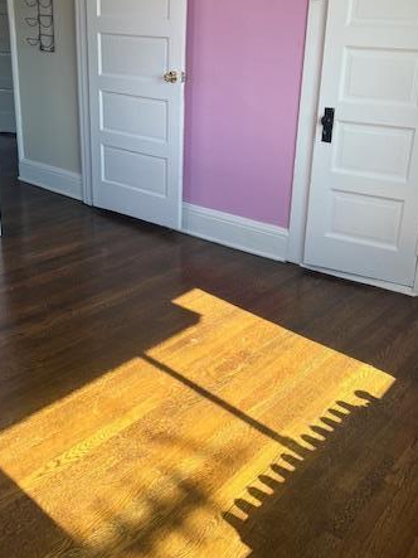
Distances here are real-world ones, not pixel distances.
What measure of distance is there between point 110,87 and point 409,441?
10.1 feet

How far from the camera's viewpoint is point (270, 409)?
92.8 inches

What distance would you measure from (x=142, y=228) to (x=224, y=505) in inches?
102

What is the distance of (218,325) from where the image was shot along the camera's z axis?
2961 millimetres

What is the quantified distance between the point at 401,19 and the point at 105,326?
211 cm

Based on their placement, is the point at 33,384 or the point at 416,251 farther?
the point at 416,251

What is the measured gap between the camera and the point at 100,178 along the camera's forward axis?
447 centimetres

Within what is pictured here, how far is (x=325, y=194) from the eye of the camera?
11.3ft

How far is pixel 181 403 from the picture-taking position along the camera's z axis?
2369 mm

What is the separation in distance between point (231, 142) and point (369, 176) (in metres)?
0.95

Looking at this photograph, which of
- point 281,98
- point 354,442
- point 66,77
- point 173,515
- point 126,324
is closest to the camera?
point 173,515

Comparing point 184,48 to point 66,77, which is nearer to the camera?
point 184,48

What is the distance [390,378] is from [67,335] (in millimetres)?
1462

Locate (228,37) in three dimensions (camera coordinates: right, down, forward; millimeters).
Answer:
(119, -1473, 3552)

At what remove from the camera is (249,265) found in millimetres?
3699

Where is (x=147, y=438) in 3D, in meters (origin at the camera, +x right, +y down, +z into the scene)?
(-0.22, 0.57, 2.18)

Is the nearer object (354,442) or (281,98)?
(354,442)

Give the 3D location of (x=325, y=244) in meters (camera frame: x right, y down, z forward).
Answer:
(0.69, -0.20, 3.54)

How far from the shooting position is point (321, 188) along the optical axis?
3.44m

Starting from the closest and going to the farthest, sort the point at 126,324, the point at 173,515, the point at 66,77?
1. the point at 173,515
2. the point at 126,324
3. the point at 66,77

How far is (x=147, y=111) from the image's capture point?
398 cm

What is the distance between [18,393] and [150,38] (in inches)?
97.0

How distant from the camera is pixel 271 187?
3.68 metres
